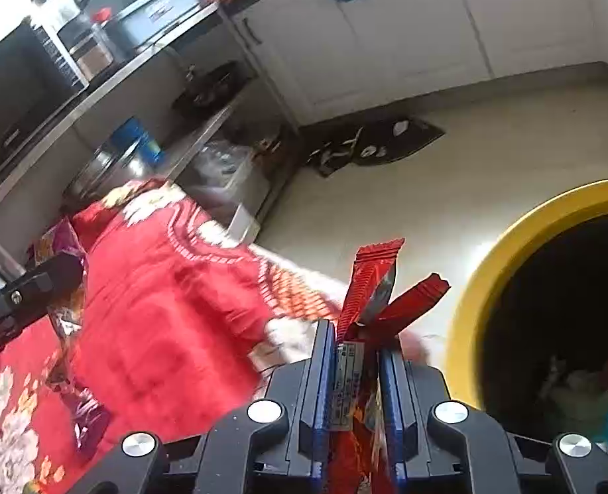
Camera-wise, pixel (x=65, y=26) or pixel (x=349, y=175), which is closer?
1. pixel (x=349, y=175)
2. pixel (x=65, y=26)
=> 2
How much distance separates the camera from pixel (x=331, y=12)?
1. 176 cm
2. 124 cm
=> 2
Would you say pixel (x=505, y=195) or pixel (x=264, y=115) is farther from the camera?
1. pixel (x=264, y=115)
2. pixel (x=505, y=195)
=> 1
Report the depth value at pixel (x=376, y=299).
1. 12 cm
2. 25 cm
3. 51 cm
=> 1
